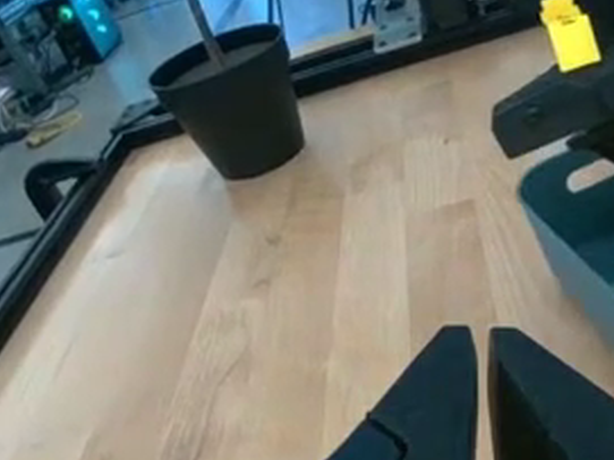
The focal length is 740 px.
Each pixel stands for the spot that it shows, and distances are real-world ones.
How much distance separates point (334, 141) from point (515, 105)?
1.294 feet

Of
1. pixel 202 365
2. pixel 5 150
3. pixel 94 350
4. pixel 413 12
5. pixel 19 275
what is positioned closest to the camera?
pixel 202 365

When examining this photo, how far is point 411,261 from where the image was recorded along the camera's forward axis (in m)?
0.455

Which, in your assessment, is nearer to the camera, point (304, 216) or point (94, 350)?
point (94, 350)

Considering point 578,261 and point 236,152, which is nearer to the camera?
point 578,261

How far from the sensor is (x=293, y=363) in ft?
1.368

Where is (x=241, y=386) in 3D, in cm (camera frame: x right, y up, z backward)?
(-3.5, -8.7, -41.8)

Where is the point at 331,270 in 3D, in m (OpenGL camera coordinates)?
(0.018, -0.027, -0.479)

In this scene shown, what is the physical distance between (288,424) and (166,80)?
15.17 inches

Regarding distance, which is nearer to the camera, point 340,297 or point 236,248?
point 340,297

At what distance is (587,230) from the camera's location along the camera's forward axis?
14.81 inches

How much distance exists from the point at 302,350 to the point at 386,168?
19.8cm

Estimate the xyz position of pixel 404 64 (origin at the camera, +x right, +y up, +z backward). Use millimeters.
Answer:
(101, 168, -743)

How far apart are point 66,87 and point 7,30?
1.833ft

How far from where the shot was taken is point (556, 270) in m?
0.349

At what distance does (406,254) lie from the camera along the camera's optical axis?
0.462 m

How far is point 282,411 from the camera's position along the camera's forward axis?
38.8 cm

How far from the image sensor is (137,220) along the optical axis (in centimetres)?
66.2

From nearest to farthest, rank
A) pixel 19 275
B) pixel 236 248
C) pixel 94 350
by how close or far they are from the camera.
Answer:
pixel 94 350 → pixel 236 248 → pixel 19 275

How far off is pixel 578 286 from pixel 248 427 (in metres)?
0.184

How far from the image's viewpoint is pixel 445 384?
83mm

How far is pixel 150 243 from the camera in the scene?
2.009ft

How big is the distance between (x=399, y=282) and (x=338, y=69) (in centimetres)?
37.2
